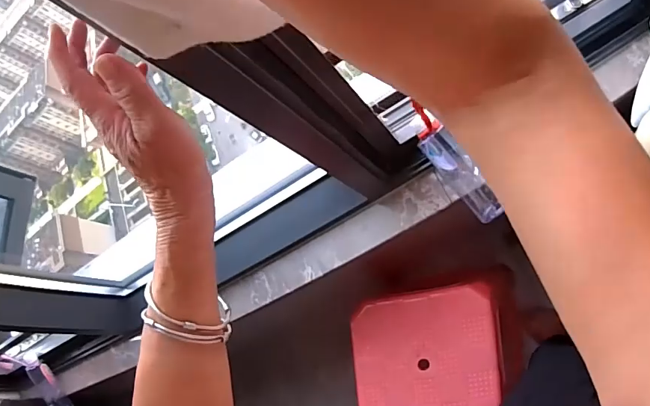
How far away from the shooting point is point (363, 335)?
0.859 m

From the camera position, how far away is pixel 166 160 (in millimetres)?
259

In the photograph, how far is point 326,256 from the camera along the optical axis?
74.1 centimetres

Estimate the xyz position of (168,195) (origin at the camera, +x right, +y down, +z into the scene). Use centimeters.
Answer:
(-9.4, -0.4, 26.9)

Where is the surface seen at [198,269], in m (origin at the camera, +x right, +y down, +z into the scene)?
(-0.081, 0.043, 0.287)

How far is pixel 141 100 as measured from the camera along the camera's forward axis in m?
0.244

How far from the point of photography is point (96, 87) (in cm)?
24.6

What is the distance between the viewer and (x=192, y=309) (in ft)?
0.926

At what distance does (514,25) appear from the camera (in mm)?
147

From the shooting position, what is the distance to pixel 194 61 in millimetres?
311

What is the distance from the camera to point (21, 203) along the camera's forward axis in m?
0.993
